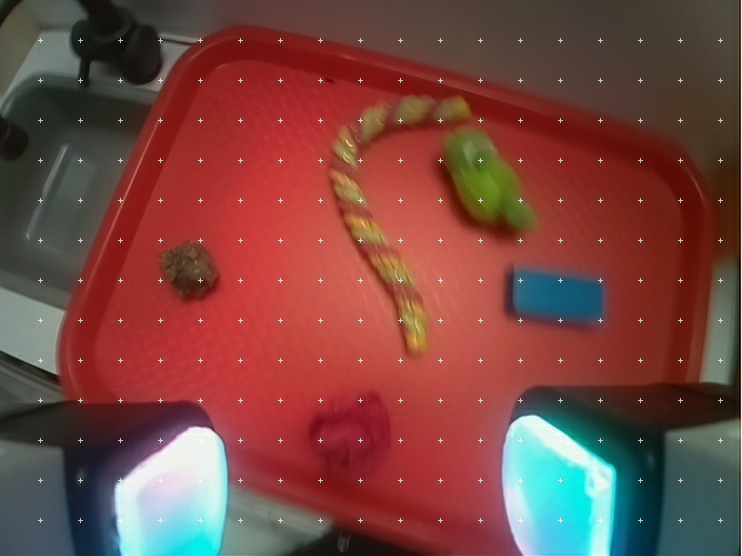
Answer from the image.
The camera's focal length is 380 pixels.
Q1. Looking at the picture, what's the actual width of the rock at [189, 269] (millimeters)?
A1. Approximately 30 millimeters

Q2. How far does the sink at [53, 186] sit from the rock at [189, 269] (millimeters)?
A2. Approximately 157 millimeters

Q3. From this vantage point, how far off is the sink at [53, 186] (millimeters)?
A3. Approximately 285 millimeters

